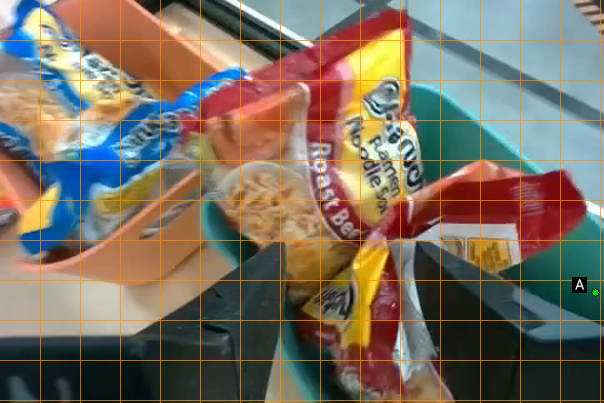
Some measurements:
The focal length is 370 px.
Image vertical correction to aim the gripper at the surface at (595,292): down
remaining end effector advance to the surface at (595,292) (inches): 1
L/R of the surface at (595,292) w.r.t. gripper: right
